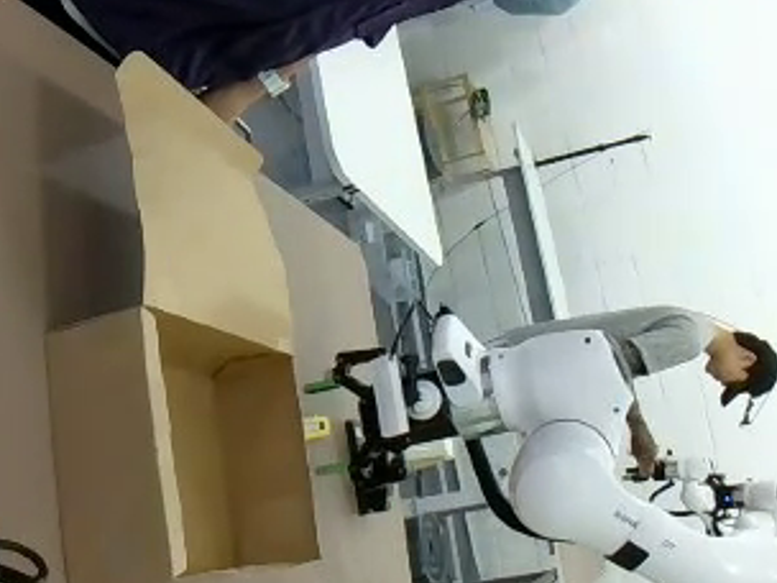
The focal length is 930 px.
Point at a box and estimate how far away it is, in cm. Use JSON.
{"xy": [131, 438], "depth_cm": 59.0}
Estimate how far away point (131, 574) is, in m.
0.581
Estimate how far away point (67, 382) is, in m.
0.617
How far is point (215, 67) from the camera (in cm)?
86.5
